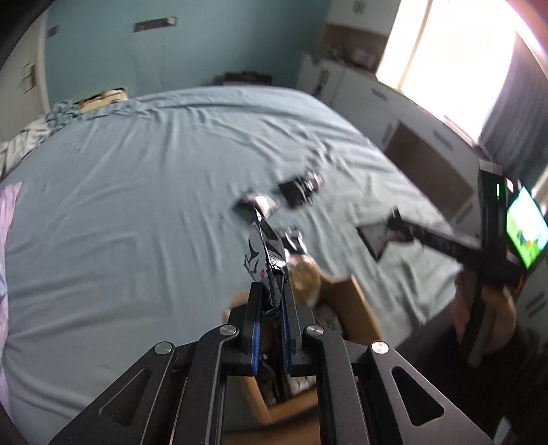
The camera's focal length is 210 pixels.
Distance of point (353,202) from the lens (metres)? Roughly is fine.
0.47 m
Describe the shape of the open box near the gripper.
It is rectangular with an open top.
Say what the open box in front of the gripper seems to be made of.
It seems to be made of brown cardboard.
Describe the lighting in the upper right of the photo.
Very bright and overexposed.
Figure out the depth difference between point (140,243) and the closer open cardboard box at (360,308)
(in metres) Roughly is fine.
0.05 m
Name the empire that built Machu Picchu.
The Inca Empire built Machu Picchu.
